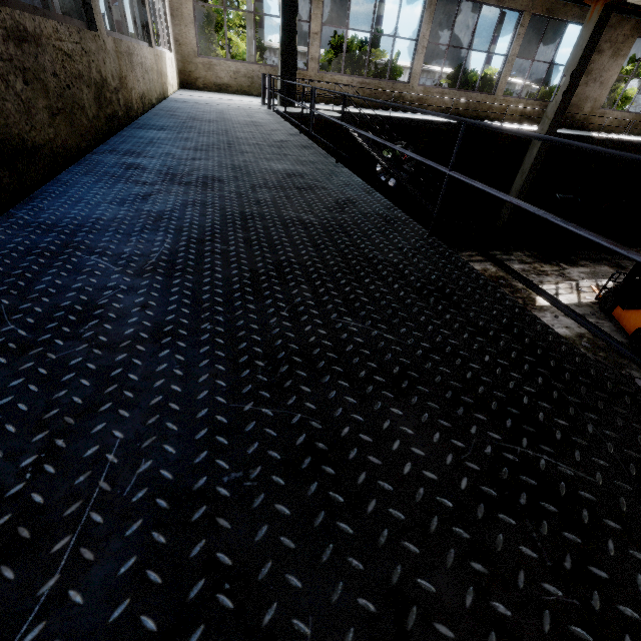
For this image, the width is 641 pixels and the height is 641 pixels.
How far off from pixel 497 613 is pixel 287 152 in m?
4.29

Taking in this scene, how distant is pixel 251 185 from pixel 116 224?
3.90ft

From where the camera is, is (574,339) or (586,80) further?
(586,80)

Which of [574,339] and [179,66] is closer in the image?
[574,339]

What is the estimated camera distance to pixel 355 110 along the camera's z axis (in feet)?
36.1

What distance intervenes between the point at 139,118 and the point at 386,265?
5.26 m

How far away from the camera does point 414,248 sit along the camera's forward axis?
6.37ft

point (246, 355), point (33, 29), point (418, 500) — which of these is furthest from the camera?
point (33, 29)

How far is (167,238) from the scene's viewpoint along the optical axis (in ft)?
5.63

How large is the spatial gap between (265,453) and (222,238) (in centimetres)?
132

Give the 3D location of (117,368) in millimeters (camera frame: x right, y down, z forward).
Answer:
(-619, 145, 979)

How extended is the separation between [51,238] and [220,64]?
1256cm

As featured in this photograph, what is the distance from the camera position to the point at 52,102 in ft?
7.79

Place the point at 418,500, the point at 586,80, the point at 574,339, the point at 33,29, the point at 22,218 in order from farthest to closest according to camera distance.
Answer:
the point at 586,80 → the point at 574,339 → the point at 33,29 → the point at 22,218 → the point at 418,500

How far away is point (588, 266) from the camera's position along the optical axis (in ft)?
41.2

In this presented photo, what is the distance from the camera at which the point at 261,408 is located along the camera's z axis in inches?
36.0

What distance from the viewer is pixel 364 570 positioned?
0.63m

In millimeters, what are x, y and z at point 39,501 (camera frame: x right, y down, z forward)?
(-590, 380, 673)

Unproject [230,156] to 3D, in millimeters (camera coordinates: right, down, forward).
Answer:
(-963, -1758, 3441)

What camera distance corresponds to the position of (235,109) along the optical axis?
24.1ft

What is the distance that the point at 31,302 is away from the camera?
3.88 ft

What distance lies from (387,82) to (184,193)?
44.2 ft

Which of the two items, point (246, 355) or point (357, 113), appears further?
point (357, 113)
